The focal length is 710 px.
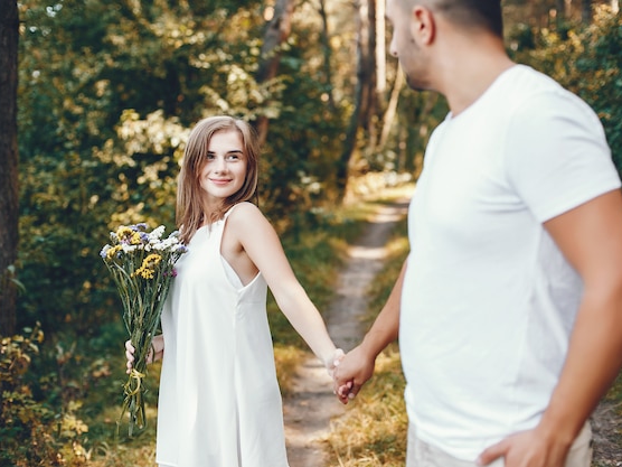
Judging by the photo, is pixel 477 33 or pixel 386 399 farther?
pixel 386 399

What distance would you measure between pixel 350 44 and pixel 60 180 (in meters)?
25.1

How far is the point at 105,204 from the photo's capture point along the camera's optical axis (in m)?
8.59

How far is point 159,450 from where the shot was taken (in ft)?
9.24

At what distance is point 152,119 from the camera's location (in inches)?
346

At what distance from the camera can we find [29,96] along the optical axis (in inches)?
375

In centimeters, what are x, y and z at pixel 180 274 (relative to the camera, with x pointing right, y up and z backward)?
(-51, -16, -280)

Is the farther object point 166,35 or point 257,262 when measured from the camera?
point 166,35

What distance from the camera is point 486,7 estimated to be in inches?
63.5

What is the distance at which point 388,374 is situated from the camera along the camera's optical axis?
606 cm

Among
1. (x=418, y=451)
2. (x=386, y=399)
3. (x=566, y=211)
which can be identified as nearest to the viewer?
(x=566, y=211)

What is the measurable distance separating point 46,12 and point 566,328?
28.4ft

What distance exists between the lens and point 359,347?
2.45 meters

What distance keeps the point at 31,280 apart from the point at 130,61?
3.16 meters

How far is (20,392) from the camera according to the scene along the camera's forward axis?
5383mm

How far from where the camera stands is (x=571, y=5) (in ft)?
72.2

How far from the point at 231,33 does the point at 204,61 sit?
1.08 metres

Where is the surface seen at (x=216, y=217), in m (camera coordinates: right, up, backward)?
(-0.38, 0.06, -2.88)

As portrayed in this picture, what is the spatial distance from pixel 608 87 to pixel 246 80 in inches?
175

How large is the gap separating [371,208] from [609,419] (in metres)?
12.9

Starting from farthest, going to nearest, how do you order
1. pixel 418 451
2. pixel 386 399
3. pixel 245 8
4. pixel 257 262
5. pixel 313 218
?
pixel 313 218
pixel 245 8
pixel 386 399
pixel 257 262
pixel 418 451

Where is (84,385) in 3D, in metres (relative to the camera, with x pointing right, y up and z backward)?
(-1.96, -1.32, -6.22)

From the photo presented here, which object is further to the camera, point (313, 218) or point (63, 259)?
point (313, 218)
